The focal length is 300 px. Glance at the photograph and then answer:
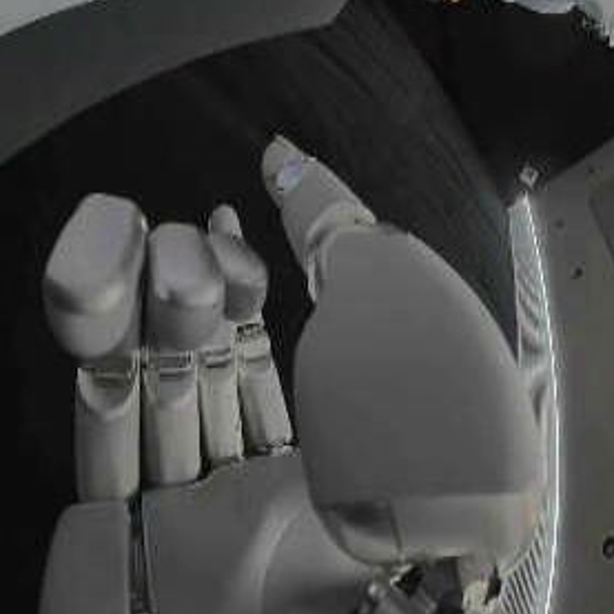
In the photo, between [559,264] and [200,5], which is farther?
[559,264]

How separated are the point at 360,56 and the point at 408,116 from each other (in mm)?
405

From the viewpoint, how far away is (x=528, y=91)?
1953 millimetres

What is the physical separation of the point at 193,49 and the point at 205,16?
1.83 inches

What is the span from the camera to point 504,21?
5.597ft

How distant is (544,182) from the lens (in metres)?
2.339

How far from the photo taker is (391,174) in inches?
51.31

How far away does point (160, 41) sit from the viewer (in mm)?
250

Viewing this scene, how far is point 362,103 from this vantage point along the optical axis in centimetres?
126.5

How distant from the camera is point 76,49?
16.5cm

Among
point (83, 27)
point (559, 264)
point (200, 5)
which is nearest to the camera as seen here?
point (83, 27)

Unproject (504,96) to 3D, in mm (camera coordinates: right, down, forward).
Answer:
(1757, -1436, 2039)

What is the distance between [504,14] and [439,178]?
1.528 m

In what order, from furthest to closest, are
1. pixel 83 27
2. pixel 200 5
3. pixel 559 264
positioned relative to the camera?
1. pixel 559 264
2. pixel 200 5
3. pixel 83 27

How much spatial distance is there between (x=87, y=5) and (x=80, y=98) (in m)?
0.091

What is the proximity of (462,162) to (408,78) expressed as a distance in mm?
636

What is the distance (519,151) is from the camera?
88.94 inches

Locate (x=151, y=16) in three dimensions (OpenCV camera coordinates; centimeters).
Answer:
(-15.0, -22.5, 21.1)

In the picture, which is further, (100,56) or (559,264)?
(559,264)

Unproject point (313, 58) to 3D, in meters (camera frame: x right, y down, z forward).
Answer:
(0.037, -0.848, 1.105)

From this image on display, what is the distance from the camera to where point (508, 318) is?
1.847 meters

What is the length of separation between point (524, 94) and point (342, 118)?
2.139 m
